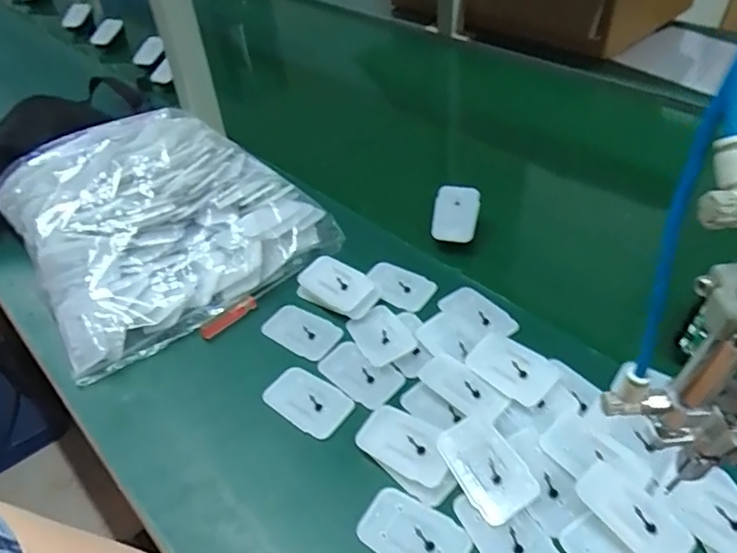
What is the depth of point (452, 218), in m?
0.578
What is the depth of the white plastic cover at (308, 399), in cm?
44.0
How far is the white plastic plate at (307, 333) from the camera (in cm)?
49.9
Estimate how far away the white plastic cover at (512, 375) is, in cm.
43.9
